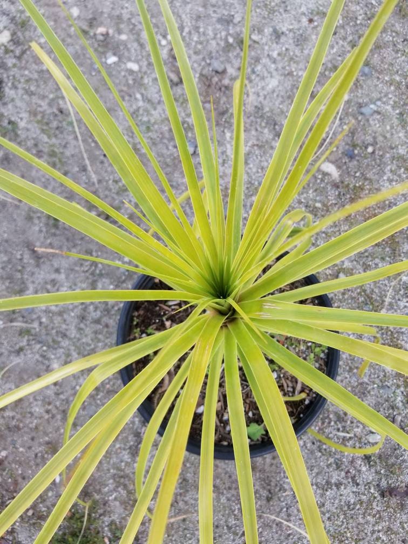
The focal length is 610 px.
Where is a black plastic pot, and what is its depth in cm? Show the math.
Position in the image: (224, 449)
Edge pixels: (116, 342), (322, 408)
Apparent size = sqrt((322 - 116)^2 + (408 - 342)^2) = 216 px
Actual size: about 21.0 cm
Distance from the camera = focal length * actual size / apparent size = 610 * 21.0 / 216 = 59.3 cm
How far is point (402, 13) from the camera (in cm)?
72.9
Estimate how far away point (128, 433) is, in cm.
68.4
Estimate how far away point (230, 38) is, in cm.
73.0
